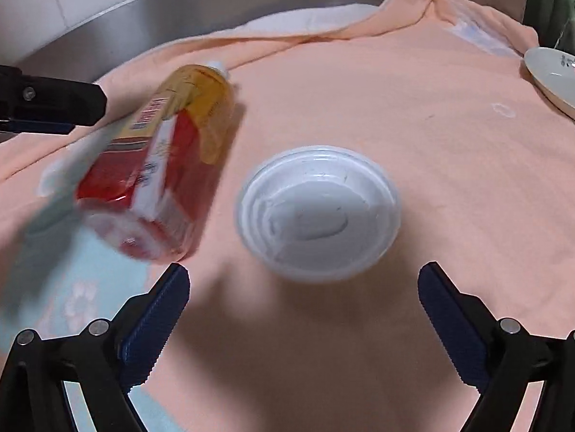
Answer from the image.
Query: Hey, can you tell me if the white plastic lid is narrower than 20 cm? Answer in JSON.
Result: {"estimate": true}
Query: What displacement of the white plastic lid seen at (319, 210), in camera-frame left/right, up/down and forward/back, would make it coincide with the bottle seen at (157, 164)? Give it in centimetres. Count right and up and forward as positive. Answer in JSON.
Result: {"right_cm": -8.5, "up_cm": 2.6, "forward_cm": -3.9}
